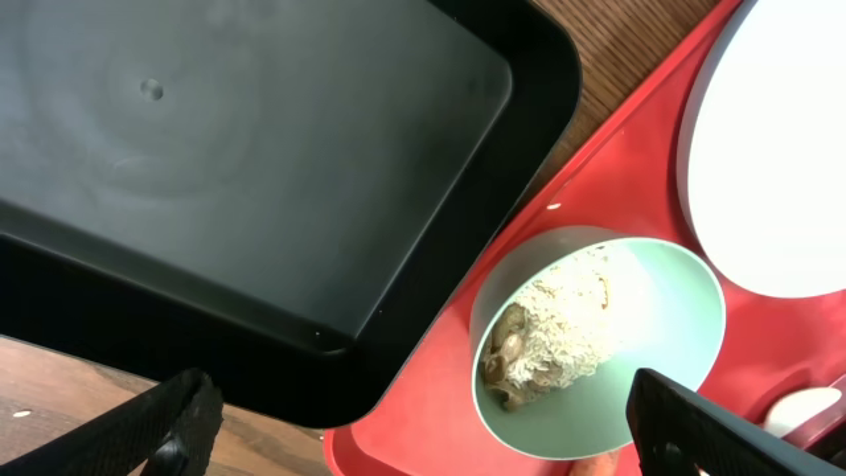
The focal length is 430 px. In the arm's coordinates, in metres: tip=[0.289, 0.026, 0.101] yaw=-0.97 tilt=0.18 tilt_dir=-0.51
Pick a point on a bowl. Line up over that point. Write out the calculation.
Bowl: at (665, 292)
Going straight down, the gripper lands at: (382, 225)
Gap right in the picture ≈ 0.136 m
Gap up in the picture ≈ -0.033 m
Picture right, in the arm's axes = (cos(yaw), sin(yaw)) = (cos(-0.97), sin(-0.97)) = (0.565, -0.825)
Picture up, in the arm's axes = (-sin(yaw), cos(yaw)) = (0.825, 0.565)
Move = gap right × picture right + gap up × picture up = 0.136 × (0.565, -0.825) + (-0.033) × (0.825, 0.565) = (0.050, -0.131) m
New position = tip + move = (0.289, 0.026) + (0.050, -0.131) = (0.339, -0.105) m
Distance to move = √(0.050² + (-0.131)²) = 0.140 m
Lined up before the move (within 0.02 m)? 0.140 ≥ 0.02, so no
